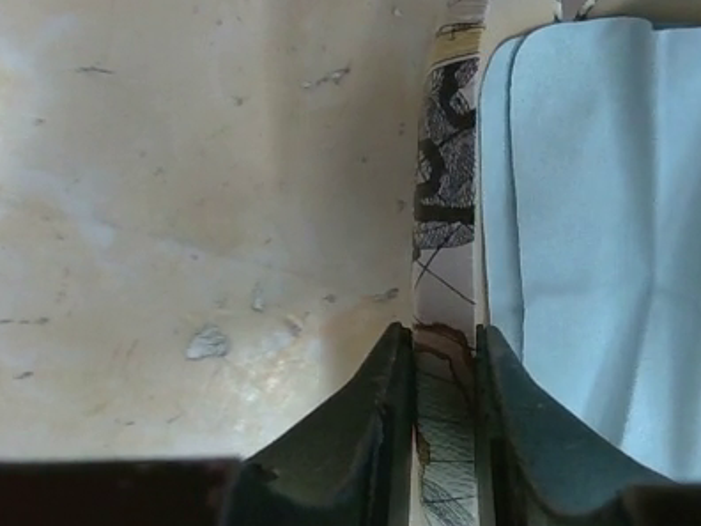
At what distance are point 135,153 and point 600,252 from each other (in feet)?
0.35

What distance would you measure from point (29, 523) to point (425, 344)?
0.312ft

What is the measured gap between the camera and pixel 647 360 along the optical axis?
0.17m

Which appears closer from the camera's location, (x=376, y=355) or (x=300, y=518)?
(x=300, y=518)

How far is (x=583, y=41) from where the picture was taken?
5.63 inches

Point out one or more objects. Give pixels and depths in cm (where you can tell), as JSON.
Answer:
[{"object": "light-blue cloth", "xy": [645, 232], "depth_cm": 16.0}, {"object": "open map-patterned glasses case", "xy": [459, 165]}]

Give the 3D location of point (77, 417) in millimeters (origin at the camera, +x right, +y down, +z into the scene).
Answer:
(-58, 33, 156)

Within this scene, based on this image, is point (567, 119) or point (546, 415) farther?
point (567, 119)

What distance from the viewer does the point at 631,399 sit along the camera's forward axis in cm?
17.5

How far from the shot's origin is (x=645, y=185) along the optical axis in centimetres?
15.5

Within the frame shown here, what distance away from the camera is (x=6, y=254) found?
14.2cm

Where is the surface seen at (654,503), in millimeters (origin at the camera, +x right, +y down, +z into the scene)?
(14, 11, 31)

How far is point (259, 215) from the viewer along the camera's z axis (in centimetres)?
15.5

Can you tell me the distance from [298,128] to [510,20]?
50mm

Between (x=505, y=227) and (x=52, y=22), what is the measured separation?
0.325 feet

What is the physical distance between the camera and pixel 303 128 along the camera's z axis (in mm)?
153

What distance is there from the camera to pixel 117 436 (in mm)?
160
